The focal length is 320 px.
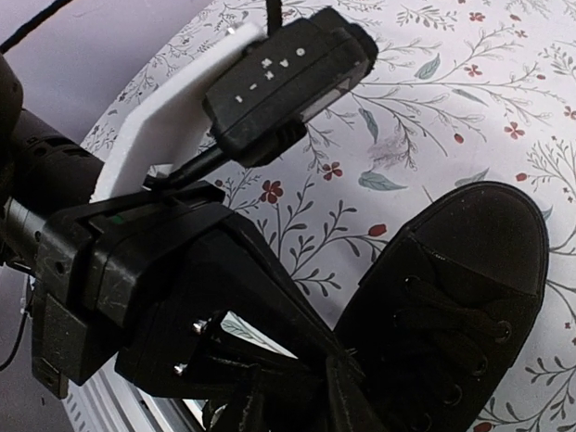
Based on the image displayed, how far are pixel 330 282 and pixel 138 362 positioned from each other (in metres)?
0.122

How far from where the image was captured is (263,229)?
21.8 centimetres

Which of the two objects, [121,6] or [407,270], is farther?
[121,6]

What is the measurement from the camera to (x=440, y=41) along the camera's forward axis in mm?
221

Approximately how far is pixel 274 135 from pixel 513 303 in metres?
0.115

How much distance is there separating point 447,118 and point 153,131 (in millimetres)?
191

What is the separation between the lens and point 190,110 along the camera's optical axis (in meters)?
0.088

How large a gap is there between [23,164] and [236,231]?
0.299ft

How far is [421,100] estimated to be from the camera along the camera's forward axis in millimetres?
207

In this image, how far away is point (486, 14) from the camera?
8.38 inches

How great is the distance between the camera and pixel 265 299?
0.091m

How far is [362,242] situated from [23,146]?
0.604ft

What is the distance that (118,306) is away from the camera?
0.063 metres

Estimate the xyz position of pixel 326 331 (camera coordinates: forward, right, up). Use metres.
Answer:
(0.109, 0.014, -0.042)

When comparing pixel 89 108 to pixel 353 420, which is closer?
pixel 353 420

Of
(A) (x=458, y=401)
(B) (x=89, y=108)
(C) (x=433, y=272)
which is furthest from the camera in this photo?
(B) (x=89, y=108)

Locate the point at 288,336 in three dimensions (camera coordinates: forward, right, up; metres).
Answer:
(0.095, 0.000, -0.038)

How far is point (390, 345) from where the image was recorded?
125mm

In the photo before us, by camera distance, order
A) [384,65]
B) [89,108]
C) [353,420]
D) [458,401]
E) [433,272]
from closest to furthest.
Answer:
1. [353,420]
2. [458,401]
3. [433,272]
4. [384,65]
5. [89,108]

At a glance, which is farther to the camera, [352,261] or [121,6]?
[121,6]

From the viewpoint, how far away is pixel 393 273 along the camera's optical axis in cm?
14.1

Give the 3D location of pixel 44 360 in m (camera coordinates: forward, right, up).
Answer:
(0.066, -0.071, -0.042)

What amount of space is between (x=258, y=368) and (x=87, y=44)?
53.3 cm
